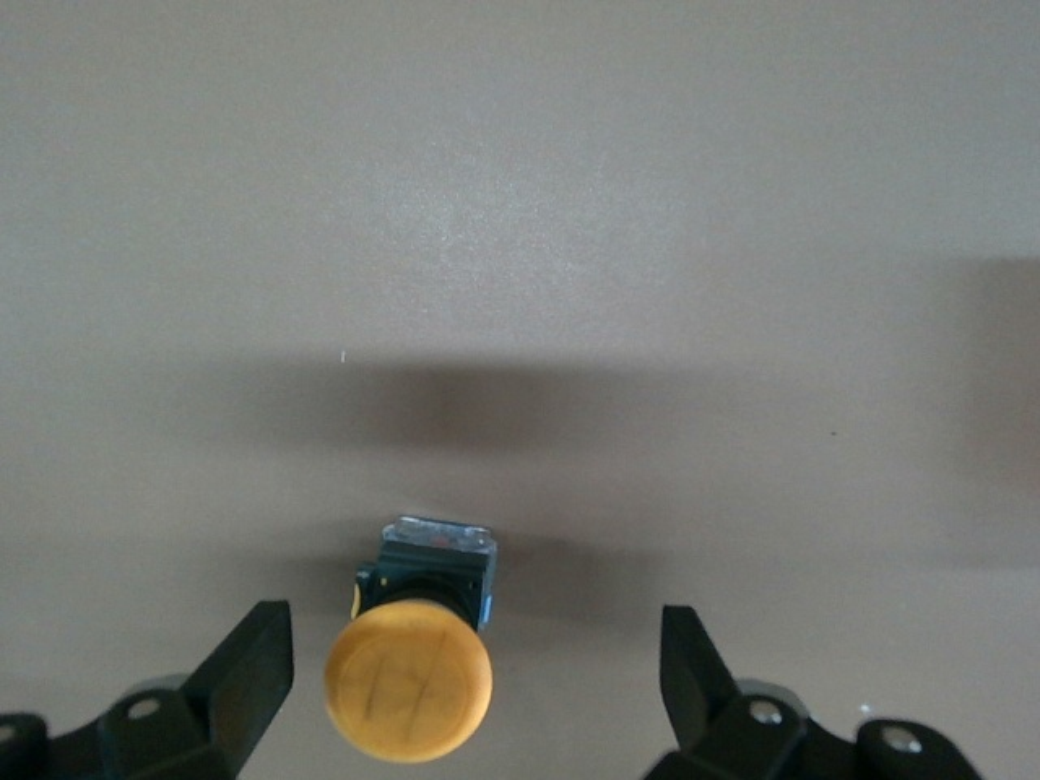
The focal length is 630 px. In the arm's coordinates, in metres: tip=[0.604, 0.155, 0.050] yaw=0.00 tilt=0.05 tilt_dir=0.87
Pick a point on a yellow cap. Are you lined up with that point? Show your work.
Yellow cap: at (407, 670)
Spot straight below the gripper: (482, 621)
Offset right in the image ≈ -0.017 m
Offset up in the image ≈ -0.001 m
Image right, in the arm's axes = (cos(yaw), sin(yaw)) = (cos(0.00), sin(0.00)) = (1.000, 0.000)
Image up, in the arm's axes = (-sin(yaw), cos(yaw)) = (0.000, 1.000)
Move = offset right × image right + offset up × image up = -0.017 × (1.000, 0.000) + (-0.001) × (0.000, 1.000) = (-0.017, -0.001) m
Goal = tip + move = (0.604, 0.155) + (-0.017, -0.001) = (0.587, 0.154) m
Length of the move = √((-0.017)² + (-0.001)²) = 0.017 m
Lined up (within 0.02 m)? 0.017 < 0.02, so yes
